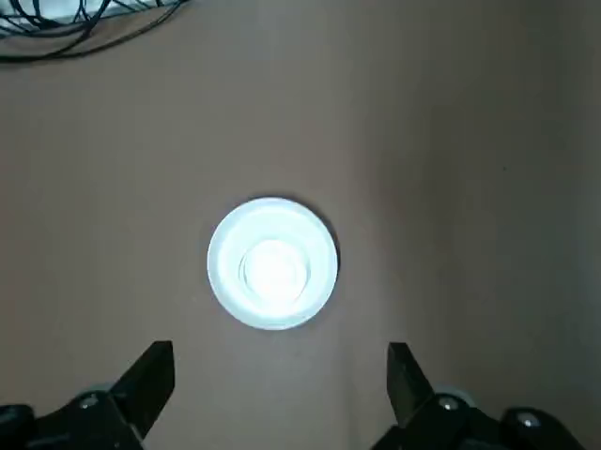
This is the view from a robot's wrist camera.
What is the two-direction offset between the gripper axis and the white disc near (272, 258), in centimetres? 4.0cm to the left; 3.7cm down
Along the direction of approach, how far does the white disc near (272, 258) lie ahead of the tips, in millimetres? 367mm
